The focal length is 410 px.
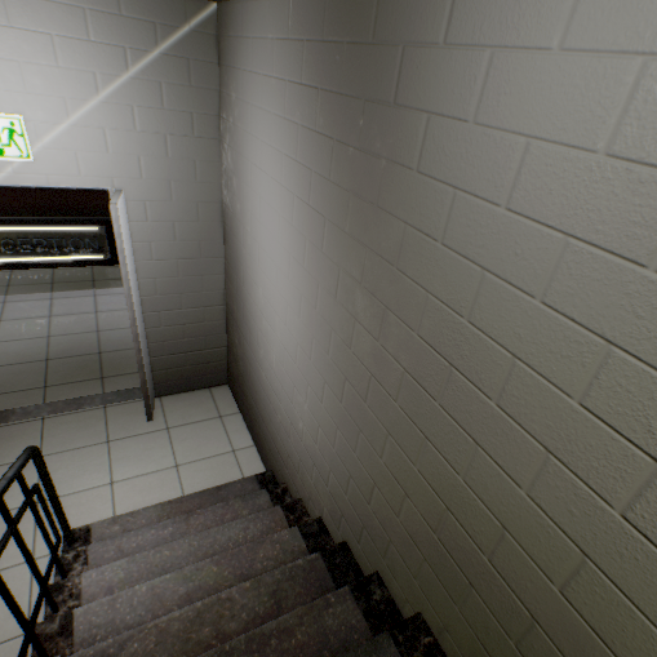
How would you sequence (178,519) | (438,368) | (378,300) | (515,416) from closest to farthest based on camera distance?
(515,416) < (438,368) < (378,300) < (178,519)

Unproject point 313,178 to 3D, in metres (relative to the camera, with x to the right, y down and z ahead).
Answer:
(-0.07, -0.72, 2.07)

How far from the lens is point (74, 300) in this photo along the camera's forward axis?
5.99 metres

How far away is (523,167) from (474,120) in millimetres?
223

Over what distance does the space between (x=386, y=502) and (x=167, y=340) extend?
3.07 meters

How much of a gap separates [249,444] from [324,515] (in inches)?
64.2

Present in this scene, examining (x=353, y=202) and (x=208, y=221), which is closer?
(x=353, y=202)

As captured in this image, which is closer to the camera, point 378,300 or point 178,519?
point 378,300

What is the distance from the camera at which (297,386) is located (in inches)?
105

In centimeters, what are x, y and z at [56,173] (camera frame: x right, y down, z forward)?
(-192, -109, 319)

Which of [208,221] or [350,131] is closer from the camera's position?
[350,131]

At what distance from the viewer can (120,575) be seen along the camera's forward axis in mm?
2370

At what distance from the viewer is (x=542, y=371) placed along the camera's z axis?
1.00 m

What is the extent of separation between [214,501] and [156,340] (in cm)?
171

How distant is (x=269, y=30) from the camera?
2.32 m

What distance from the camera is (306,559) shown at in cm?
218

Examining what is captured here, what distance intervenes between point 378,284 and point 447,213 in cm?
46

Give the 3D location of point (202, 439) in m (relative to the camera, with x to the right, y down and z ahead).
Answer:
(-1.20, 1.08, 4.01)

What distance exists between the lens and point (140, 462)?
371 cm

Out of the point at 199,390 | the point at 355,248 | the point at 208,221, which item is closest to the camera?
the point at 355,248

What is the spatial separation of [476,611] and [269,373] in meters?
2.21

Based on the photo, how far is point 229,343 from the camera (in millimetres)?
4386

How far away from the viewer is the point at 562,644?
1027 millimetres
